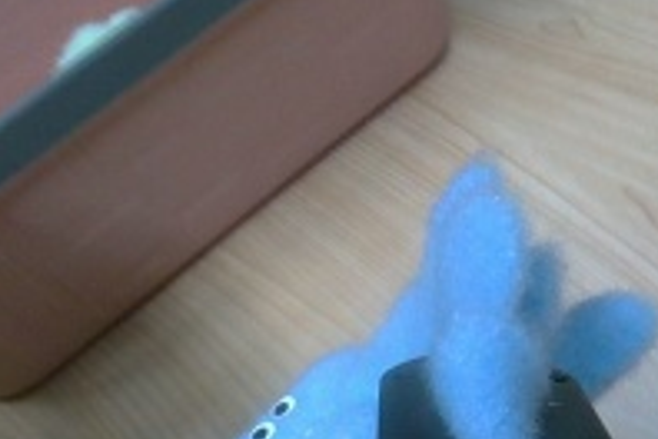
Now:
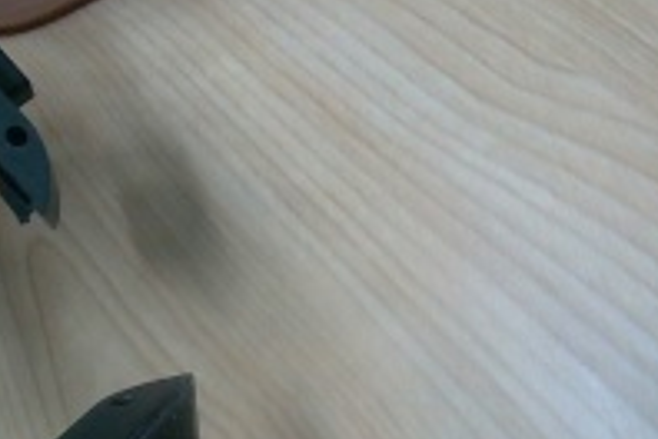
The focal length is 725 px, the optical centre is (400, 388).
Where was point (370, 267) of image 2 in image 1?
out of view
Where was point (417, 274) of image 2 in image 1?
out of view
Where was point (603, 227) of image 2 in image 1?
out of view
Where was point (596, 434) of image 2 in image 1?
out of view
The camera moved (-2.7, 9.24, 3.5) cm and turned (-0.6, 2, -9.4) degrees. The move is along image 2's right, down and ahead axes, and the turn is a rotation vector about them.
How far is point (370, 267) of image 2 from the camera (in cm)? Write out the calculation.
In image 1: out of view, so can't triangulate
Depth ≈ 15.3 cm
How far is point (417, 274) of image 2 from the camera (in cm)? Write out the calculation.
In image 1: out of view, so can't triangulate
Depth ≈ 15.0 cm
